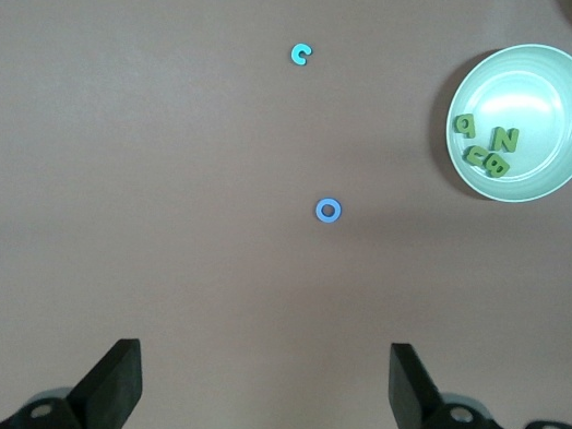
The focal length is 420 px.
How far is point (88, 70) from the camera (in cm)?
52.7
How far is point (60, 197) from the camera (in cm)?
55.8
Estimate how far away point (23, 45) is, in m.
0.519
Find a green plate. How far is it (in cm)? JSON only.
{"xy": [533, 90], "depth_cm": 54.4}
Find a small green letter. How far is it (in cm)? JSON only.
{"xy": [465, 127], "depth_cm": 54.5}
